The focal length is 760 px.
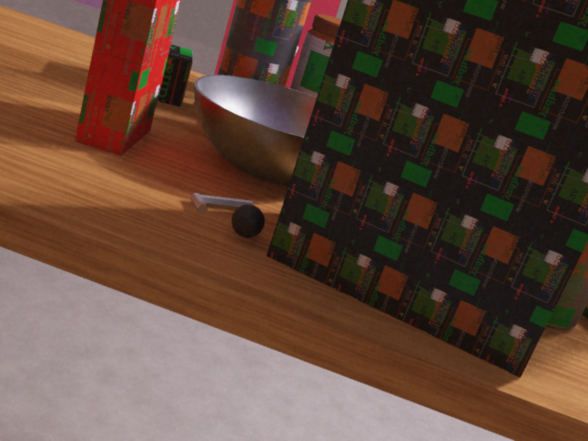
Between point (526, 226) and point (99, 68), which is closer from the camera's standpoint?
point (526, 226)

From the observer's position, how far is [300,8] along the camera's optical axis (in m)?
0.794

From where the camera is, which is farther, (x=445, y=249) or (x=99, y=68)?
(x=99, y=68)

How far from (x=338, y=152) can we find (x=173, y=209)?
0.481ft

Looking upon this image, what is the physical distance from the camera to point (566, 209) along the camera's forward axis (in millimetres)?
467

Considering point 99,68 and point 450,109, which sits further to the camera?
point 99,68

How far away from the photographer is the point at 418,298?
1.699 ft

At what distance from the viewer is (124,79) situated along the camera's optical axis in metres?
0.631

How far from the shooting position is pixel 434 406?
1.608 feet

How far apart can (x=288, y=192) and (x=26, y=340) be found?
130.8 centimetres

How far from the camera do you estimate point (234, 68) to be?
31.91 inches

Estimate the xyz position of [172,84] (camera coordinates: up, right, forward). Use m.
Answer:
(0.151, -0.135, 0.839)

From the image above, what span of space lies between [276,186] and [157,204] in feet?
0.488

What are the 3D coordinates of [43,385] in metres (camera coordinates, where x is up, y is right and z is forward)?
(-0.339, -0.515, 1.551)

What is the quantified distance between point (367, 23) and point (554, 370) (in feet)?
0.877

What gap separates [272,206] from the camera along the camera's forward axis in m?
0.655

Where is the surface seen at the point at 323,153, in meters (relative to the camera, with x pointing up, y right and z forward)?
(0.045, 0.020, 0.520)

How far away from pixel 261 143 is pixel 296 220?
0.434 ft

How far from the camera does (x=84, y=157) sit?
2.059 ft

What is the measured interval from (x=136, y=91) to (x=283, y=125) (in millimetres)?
207

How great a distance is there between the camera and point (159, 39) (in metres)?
0.658
